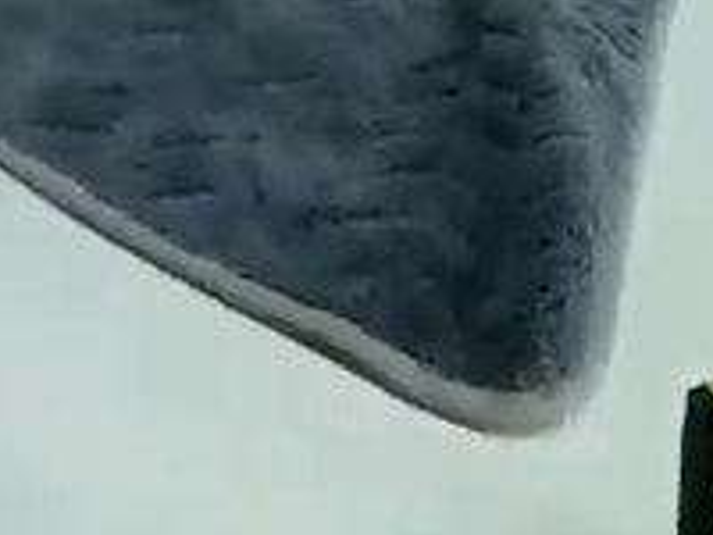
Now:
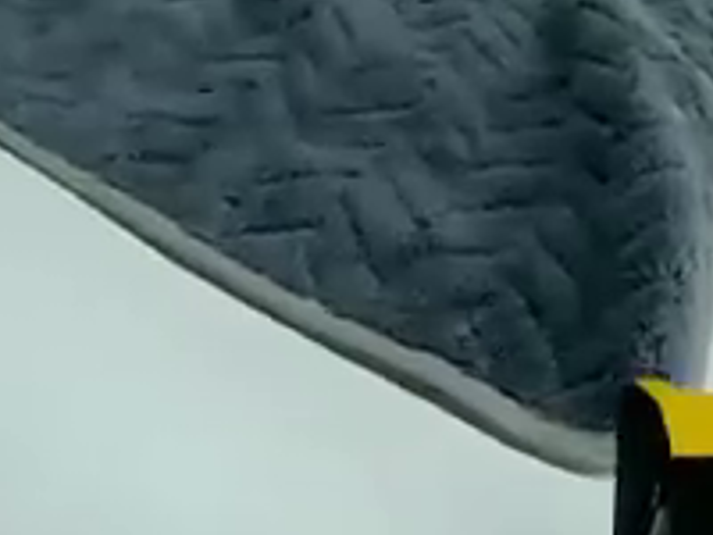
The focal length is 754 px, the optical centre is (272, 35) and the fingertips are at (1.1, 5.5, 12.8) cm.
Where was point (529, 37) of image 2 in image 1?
[437, 10]
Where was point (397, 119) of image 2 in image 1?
[302, 88]
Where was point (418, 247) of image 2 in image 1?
[318, 211]
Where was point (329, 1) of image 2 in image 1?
out of view
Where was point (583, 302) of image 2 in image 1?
[482, 264]
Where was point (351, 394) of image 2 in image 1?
[260, 357]
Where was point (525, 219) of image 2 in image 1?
[425, 183]
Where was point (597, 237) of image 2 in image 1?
[495, 200]
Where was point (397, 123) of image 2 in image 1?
[302, 91]
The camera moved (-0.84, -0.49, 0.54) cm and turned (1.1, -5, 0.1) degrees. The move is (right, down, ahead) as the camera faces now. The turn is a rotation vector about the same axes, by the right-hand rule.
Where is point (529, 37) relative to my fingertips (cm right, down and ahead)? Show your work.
Same point in image 1: (437, 10)
Lens distortion: too large to triangulate
Depth by eye ≈ 26.0 cm
Right of the camera ≈ 9.2 cm
Down from the camera ≈ 0.1 cm
From the fingertips = (right, down, depth) - fingertips = (9.2, 0.1, 26.0) - (1.1, 5.5, 12.8) = (8.1, -5.4, 13.2) cm
Would closing now pinch that exact spot? no
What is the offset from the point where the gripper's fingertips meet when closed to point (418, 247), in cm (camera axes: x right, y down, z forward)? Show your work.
Same point in image 1: (318, 211)
Lens distortion: too large to triangulate
Depth by eye ≈ 18.5 cm
Right of the camera ≈ 3.7 cm
Down from the camera ≈ 5.4 cm
From the fingertips = (right, down, depth) - fingertips = (3.7, 5.4, 18.5) - (1.1, 5.5, 12.8) = (2.6, -0.1, 5.7) cm
Would closing now pinch that exact spot? no
